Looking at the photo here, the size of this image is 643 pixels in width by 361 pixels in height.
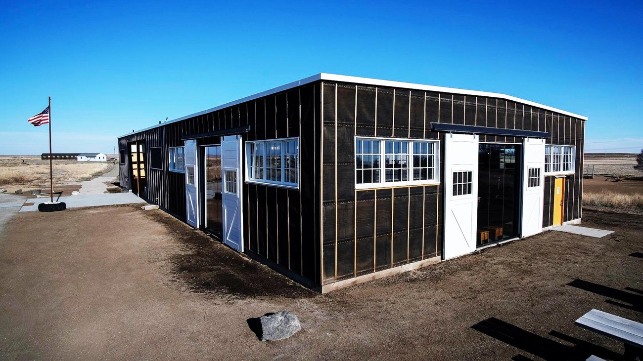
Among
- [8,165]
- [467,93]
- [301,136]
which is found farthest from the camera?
[8,165]

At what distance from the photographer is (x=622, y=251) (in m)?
9.16

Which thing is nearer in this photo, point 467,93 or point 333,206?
point 333,206

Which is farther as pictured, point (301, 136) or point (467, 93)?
point (467, 93)

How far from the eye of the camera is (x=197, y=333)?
5.02 meters

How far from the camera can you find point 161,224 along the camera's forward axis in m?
13.0

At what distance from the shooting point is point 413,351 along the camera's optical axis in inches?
180

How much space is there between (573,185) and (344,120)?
10402 mm

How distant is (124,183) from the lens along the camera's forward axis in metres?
25.0

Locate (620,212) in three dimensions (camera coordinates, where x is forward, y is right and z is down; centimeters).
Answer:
(1497, 1232, 130)

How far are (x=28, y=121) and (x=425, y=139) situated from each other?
55.7 feet

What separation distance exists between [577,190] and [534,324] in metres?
9.71

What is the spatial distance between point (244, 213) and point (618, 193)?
23.2 m

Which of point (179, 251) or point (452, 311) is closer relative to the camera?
point (452, 311)

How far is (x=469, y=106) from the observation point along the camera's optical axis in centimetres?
872

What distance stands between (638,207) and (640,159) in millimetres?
37390

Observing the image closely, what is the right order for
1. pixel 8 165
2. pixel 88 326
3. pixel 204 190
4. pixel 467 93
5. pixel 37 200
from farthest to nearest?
1. pixel 8 165
2. pixel 37 200
3. pixel 204 190
4. pixel 467 93
5. pixel 88 326

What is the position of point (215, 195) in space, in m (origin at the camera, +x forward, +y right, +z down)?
(12.05, -3.52, 0.51)

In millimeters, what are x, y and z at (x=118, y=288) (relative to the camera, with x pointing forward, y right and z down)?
(6762, -3780, 2008)

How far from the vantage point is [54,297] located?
635cm

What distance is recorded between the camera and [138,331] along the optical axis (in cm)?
508

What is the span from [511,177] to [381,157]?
5227mm

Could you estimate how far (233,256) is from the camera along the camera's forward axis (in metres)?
8.97
